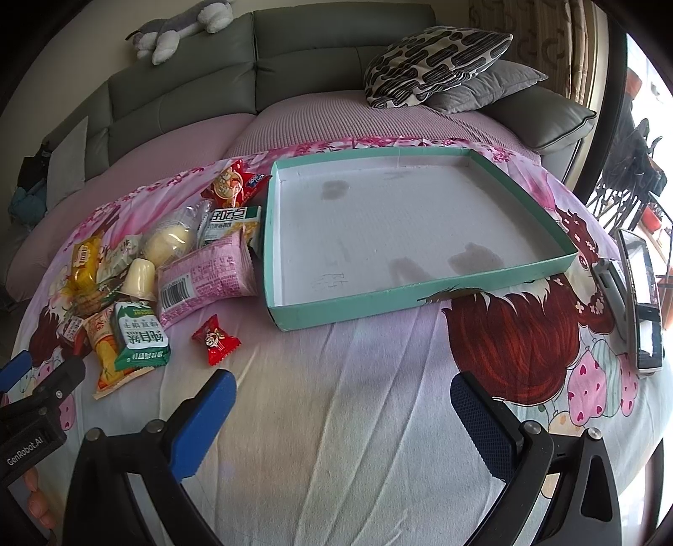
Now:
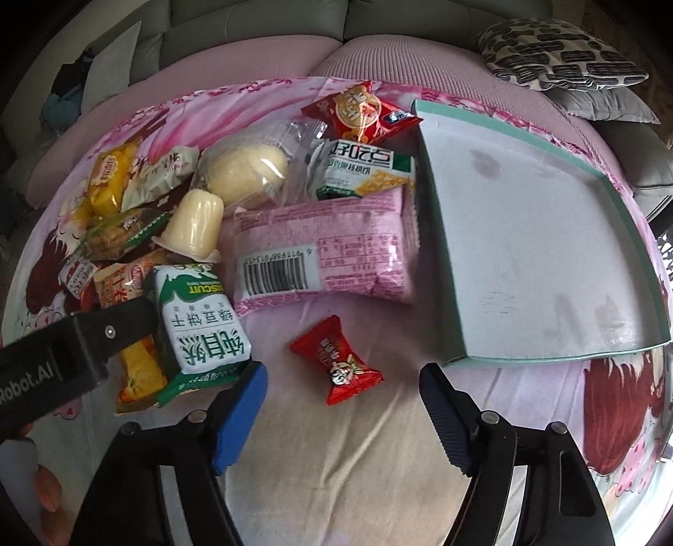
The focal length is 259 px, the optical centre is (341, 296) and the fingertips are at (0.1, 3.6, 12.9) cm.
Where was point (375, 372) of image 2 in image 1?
[234, 338]
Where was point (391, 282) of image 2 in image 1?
[229, 282]
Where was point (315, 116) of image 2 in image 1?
[207, 196]
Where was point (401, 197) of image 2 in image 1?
[238, 235]
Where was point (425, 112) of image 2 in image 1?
[284, 168]
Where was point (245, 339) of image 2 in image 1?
[165, 335]
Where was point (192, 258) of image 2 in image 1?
[137, 297]
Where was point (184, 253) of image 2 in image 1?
[131, 294]
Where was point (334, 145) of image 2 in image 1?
[212, 214]
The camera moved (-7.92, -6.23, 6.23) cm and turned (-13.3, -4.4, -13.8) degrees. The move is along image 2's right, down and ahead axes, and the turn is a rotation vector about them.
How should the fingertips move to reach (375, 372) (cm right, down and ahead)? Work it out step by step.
Match in image 1: (234, 338)
Lens distortion: too large to triangulate
Estimated depth ≈ 11.3 cm
Right of the camera ≈ 1.6 cm
Down from the camera ≈ 3.5 cm
Offset = (right, down, depth) - fingertips = (1.6, 3.5, 11.3) - (0.1, 3.6, 12.9) = (1.5, -0.1, -1.6) cm
Is that point where the fingertips would close? yes
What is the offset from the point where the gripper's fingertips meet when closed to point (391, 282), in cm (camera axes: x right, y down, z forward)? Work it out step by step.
Match in image 1: (229, 282)
Lens distortion: too large to triangulate
Estimated depth ≈ 11.2 cm
Right of the camera = (x - centre x) * depth / focal length = (391 - 341) * 11.2 / 259 = 2.2 cm
Down from the camera = (y - centre y) * depth / focal length = (282 - 296) * 11.2 / 259 = -0.6 cm
Offset = (right, down, depth) - fingertips = (2.2, -0.6, 11.2) - (0.1, 3.6, 12.9) = (2.1, -4.2, -1.7) cm
Is that point where the fingertips would close? no
